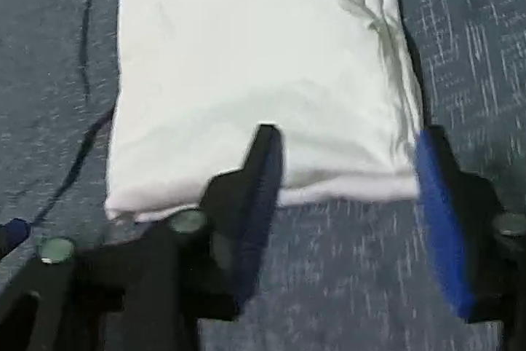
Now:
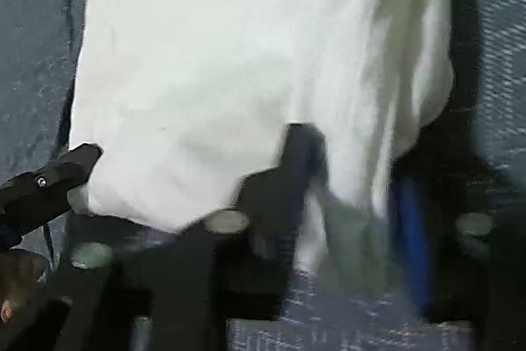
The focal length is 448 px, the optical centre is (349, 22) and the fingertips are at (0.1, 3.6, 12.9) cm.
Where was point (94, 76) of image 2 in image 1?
[136, 116]
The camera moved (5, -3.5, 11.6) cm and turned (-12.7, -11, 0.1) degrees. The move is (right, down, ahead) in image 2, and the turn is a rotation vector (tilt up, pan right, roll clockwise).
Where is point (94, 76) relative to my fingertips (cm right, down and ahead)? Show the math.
Same point in image 1: (136, 116)
Lens distortion: large, but it mostly cancels out here
With the camera's turn undone = (136, 116) rotated by (12.7, 11, -0.1) degrees = (237, 12)
Parallax in x = 237 − 94 = 143 px
Pixels from centre = 237 − 349 = -112 px
Depth = (focal length × move right − pixels from centre × move ahead) / parallax = (448 × 5 − (-112) × 11.6) / 143 = (2240 − (-1299.2)) / 143 = 3539.2 / 143 = 24.7 cm
Right of the camera ≈ -16.0 cm
Down from the camera ≈ 3.4 cm
Offset = (right, down, depth) − fingertips = (-16.0, 3.4, 24.7) − (0.1, 3.6, 12.9) = (-16.1, -0.2, 11.8) cm
Would the fingertips close on that exact spot? no
